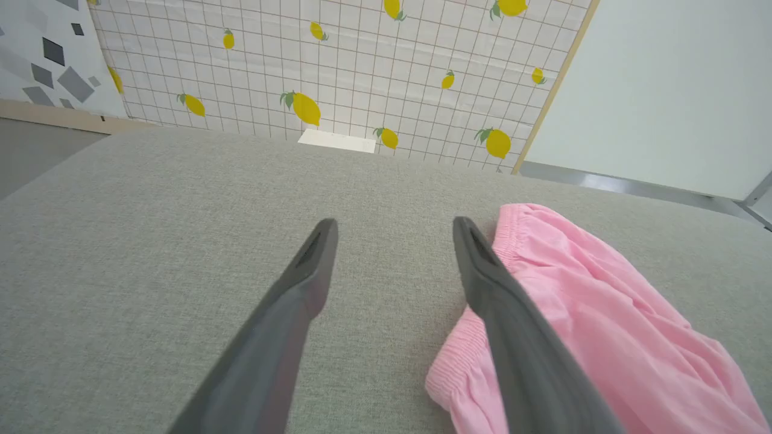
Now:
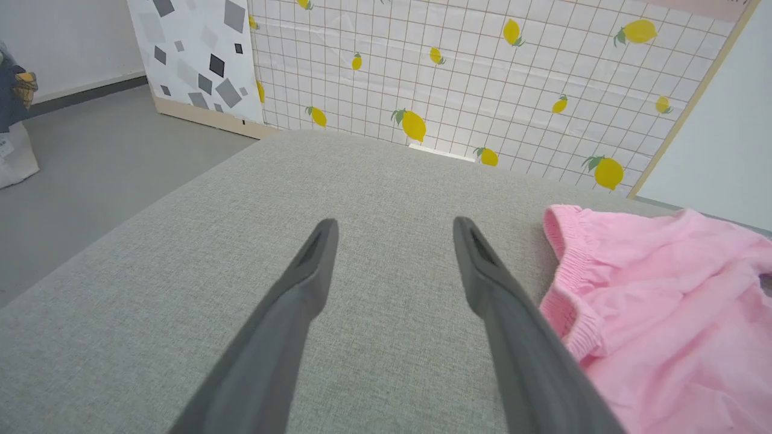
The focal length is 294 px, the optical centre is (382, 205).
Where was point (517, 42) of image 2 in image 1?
[399, 16]
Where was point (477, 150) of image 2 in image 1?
[377, 131]
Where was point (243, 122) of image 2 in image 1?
[103, 118]
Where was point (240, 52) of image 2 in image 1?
[80, 33]
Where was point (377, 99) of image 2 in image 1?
[260, 82]
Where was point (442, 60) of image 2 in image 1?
[325, 36]
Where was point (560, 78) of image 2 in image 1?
[444, 53]
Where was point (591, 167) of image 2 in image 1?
[482, 140]
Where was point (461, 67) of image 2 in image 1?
[346, 44]
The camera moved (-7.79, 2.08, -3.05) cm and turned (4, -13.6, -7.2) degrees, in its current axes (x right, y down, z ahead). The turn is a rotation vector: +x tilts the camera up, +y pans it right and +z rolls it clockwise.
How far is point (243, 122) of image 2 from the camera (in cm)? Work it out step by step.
Same point in image 1: (103, 118)
Lens distortion: too large to triangulate
Depth: about 114.6 cm
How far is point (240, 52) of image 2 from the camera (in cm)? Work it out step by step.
Same point in image 1: (80, 33)
Lens distortion: too large to triangulate
Depth: about 97.5 cm
